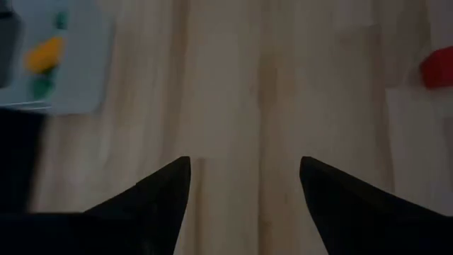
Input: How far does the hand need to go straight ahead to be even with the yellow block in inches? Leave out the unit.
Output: 11.4
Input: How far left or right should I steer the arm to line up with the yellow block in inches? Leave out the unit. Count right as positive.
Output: -12.3
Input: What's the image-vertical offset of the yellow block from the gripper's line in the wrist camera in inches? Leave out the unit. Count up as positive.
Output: +1.6
